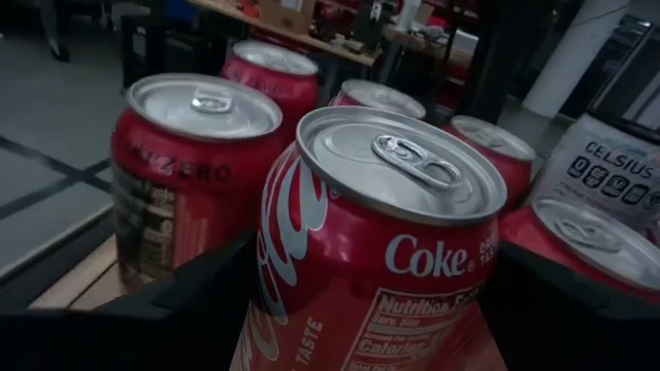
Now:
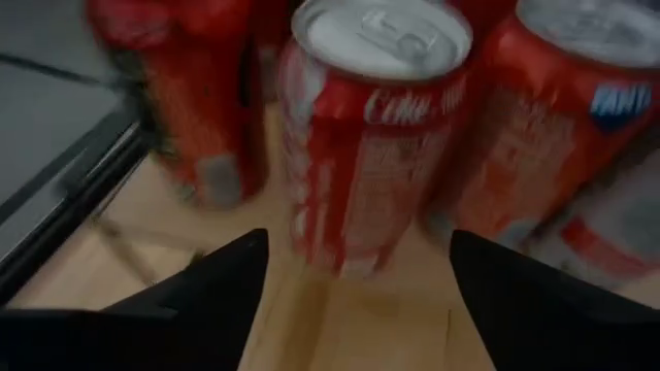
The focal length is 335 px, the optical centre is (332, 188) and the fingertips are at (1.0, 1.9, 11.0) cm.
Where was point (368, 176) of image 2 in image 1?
[377, 338]
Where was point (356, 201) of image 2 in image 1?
[351, 367]
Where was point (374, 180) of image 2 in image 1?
[385, 344]
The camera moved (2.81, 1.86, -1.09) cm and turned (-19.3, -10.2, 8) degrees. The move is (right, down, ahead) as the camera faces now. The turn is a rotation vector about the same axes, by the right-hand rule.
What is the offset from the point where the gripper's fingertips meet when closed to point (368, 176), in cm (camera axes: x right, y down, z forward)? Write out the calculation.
Same point in image 1: (377, 338)
Lens distortion: small
With the camera's turn undone = (377, 338) rotated by (19.3, 10.2, -8) degrees = (446, 209)
Shift in x = 446 - 368 = 78 px
Pixels from centre = 446 - 332 = 114 px
Depth = (focal length × move right - pixels from centre × move ahead) / shift = (335 × 2.81 - 114 × (-1.09)) / 78 = (941.35 - (-124.26)) / 78 = 1065.61 / 78 = 13.7 cm
Right of the camera = (x - centre x) × depth / focal length = (368 - 332) × 13.7 / 335 = 1.5 cm
Down from the camera = (y - centre y) × depth / focal length = (176 - 188) × 13.7 / 335 = -0.5 cm
From the fingertips = (right, down, depth) - fingertips = (1.5, -0.5, 13.7) - (1.0, 1.9, 11.0) = (0.5, -2.4, 2.7) cm
Between the fingers? no
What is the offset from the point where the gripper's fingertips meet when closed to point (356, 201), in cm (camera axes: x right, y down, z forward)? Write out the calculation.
Same point in image 1: (351, 367)
Lens distortion: small
With the camera's turn undone = (351, 367) rotated by (19.3, 10.2, -8) degrees = (423, 235)
Shift in x = 423 - 356 = 67 px
Pixels from centre = 423 - 332 = 91 px
Depth = (focal length × move right - pixels from centre × move ahead) / shift = (335 × 2.81 - 91 × (-1.09)) / 67 = (941.35 - (-99.19)) / 67 = 1040.54 / 67 = 15.5 cm
Right of the camera = (x - centre x) × depth / focal length = (356 - 332) × 15.5 / 335 = 1.1 cm
Down from the camera = (y - centre y) × depth / focal length = (201 - 188) × 15.5 / 335 = 0.6 cm
From the fingertips = (right, down, depth) - fingertips = (1.1, 0.6, 15.5) - (1.0, 1.9, 11.0) = (0.1, -1.3, 4.5) cm
Between the fingers? no
